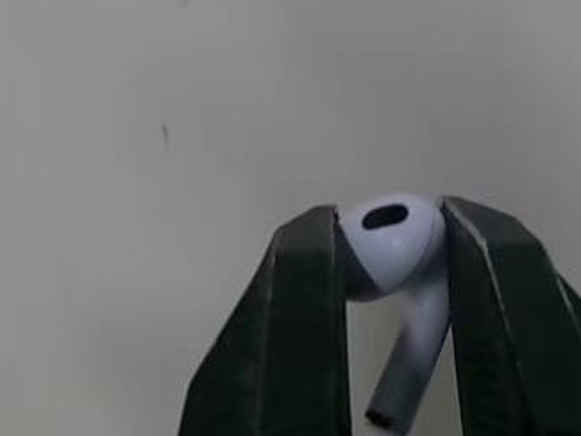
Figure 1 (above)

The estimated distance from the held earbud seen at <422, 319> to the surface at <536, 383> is 31 mm.
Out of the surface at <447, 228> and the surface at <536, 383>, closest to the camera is the surface at <536, 383>.
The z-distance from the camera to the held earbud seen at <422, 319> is 94 mm.
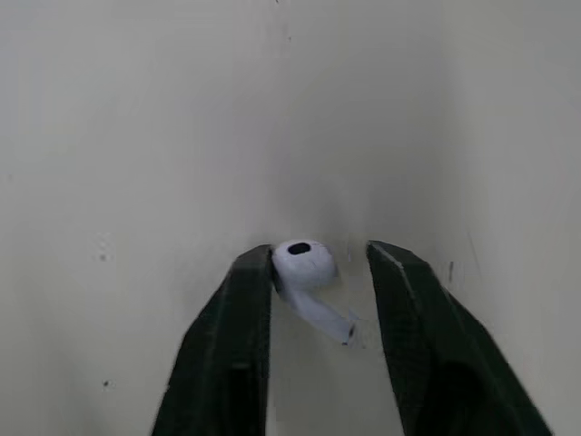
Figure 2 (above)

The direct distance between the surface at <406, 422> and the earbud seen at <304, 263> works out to 41 mm.
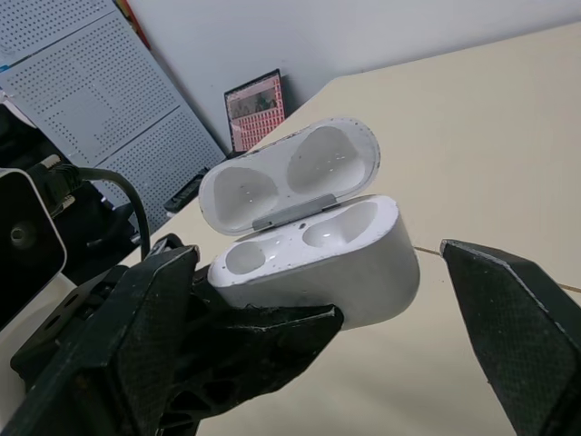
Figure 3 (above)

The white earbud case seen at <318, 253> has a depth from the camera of 85 mm.
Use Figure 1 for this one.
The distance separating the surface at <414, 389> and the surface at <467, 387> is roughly 16 mm.
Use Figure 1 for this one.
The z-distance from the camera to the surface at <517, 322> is 68 mm.
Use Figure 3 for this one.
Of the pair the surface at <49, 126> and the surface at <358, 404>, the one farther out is the surface at <49, 126>.
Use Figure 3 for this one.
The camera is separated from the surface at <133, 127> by 1195 mm.
